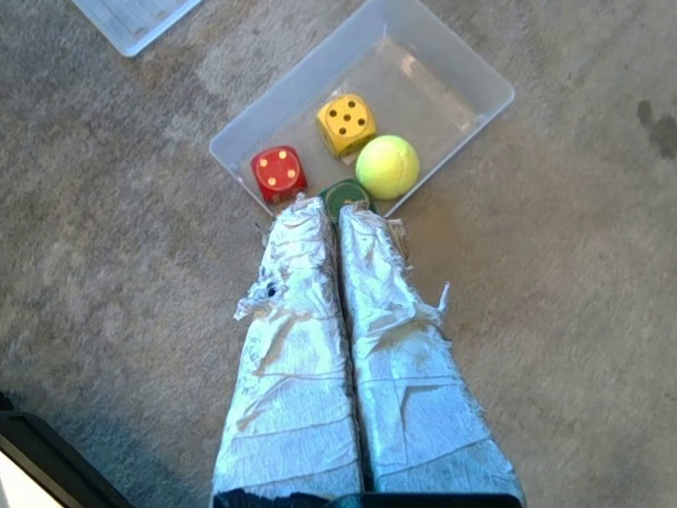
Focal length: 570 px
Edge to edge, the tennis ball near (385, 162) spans six centimetres.
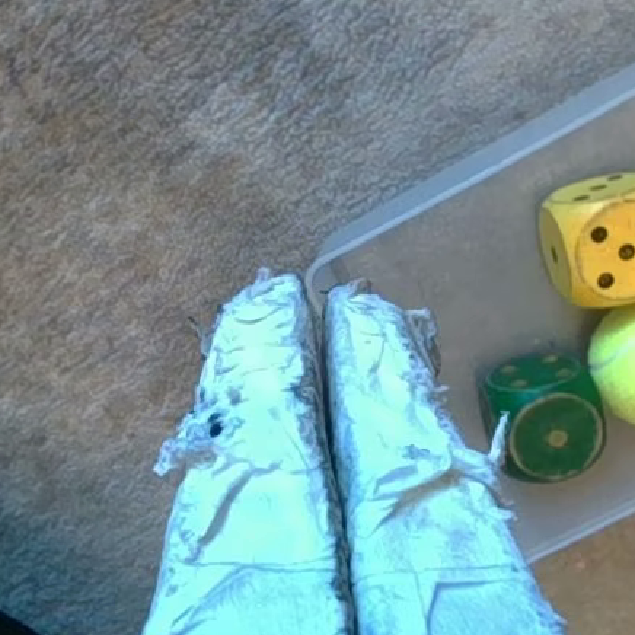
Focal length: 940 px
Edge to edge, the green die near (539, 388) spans four centimetres.
